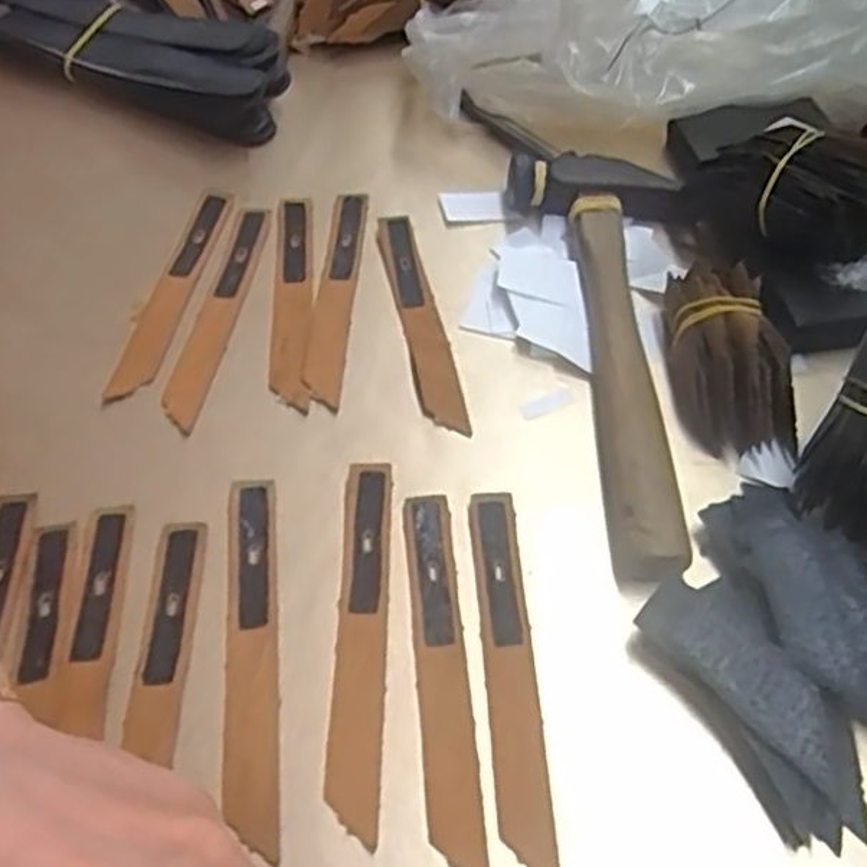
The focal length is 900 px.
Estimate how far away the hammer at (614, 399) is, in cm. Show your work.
Edge pixels: (564, 154), (684, 572)
Real size parallel to the image plane: about 18.4 cm
Size in pixels = sqrt((684 - 564)^2 + (572 - 154)^2) = 435 px
Distance from the camera = focal length * real size / size in pixels = 900 * 18.4 / 435 = 38.1 cm
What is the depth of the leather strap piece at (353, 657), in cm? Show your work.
Edge pixels: (368, 466), (348, 833)
Real size parallel to the image plane: about 12.4 cm
Size in pixels = sqrt((368 - 348)^2 + (833 - 466)^2) = 368 px
Distance from the camera = focal length * real size / size in pixels = 900 * 12.4 / 368 = 30.3 cm
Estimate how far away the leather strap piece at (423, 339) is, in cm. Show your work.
Edge pixels: (394, 217), (450, 432)
Real size parallel to the image plane: about 9.7 cm
Size in pixels = sqrt((450 - 394)^2 + (432 - 217)^2) = 222 px
Distance from the camera = focal length * real size / size in pixels = 900 * 9.7 / 222 = 39.3 cm
